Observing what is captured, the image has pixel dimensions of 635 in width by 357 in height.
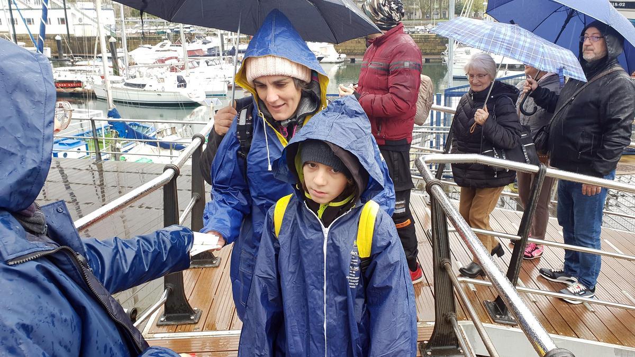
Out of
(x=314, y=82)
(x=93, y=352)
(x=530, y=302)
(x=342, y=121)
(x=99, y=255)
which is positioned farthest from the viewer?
(x=530, y=302)

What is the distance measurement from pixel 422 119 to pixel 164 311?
2.41 m

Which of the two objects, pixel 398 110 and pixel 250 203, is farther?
pixel 398 110

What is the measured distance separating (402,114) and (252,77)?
130cm

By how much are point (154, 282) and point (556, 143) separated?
4.34 metres

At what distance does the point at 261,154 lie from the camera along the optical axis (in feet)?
6.06

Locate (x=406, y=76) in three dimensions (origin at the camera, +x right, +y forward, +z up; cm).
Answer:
(55, 264, 63)

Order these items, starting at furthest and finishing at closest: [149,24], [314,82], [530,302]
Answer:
[149,24]
[530,302]
[314,82]

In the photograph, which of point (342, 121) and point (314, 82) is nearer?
point (342, 121)

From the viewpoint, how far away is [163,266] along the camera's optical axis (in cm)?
149

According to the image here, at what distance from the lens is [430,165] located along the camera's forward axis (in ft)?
21.5

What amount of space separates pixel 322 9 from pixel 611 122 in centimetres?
217

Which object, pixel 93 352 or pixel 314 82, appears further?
pixel 314 82

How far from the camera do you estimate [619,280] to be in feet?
11.8

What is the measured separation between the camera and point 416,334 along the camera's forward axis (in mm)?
1593

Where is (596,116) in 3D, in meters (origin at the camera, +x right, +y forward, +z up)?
(1.94, 2.97, 0.44)

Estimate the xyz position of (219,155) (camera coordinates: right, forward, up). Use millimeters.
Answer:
(-443, 1936, 103)

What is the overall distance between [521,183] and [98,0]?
12503 millimetres

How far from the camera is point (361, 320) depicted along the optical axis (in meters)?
1.56

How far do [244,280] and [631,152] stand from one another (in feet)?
56.1

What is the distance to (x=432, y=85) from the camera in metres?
3.71

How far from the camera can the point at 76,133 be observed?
1603 cm

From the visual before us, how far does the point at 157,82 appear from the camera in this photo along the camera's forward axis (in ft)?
85.8
